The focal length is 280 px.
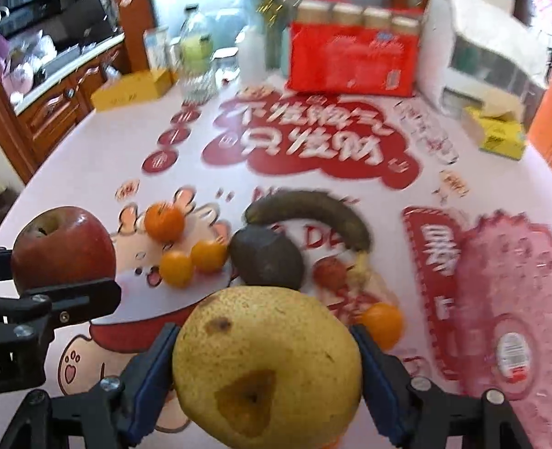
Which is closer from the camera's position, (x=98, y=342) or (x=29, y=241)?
(x=29, y=241)

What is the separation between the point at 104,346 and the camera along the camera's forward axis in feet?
0.68

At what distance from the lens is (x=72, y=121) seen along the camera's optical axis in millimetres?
1202

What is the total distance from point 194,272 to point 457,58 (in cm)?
60.0

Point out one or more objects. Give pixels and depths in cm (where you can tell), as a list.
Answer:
- pear [264,368]: 7.2 cm
- pink tray [538,317]

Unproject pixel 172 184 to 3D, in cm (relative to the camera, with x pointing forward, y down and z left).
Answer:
(34.6, -5.5, 13.4)

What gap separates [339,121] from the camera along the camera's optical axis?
1.472 ft

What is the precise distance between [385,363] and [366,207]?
256 millimetres

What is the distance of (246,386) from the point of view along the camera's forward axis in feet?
0.24

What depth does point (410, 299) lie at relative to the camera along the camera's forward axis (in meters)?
0.24

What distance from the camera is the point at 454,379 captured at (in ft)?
0.61

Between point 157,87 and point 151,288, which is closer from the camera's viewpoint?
point 151,288

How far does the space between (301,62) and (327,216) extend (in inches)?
13.97

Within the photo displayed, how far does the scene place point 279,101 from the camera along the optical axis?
495 millimetres

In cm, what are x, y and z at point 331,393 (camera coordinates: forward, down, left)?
(7.0, 4.9, -1.7)

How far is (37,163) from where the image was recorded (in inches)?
37.45

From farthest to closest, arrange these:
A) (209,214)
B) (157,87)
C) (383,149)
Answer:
(157,87) → (383,149) → (209,214)

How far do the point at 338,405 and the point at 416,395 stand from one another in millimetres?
24
